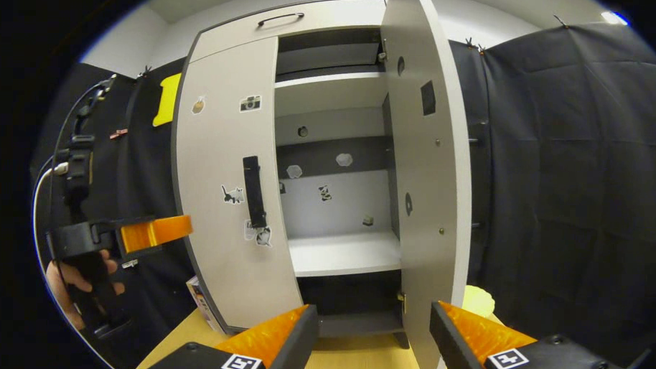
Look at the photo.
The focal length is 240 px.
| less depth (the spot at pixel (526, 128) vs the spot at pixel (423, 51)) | the spot at pixel (423, 51) |
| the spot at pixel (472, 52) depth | 98.3 centimetres |
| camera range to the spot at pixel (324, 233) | 77.7 centimetres |
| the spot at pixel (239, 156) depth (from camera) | 44.3 centimetres |
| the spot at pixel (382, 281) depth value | 73.8 centimetres |
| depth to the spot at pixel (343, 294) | 67.8 centimetres |
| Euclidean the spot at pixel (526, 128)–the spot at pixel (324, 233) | 106.1 centimetres |
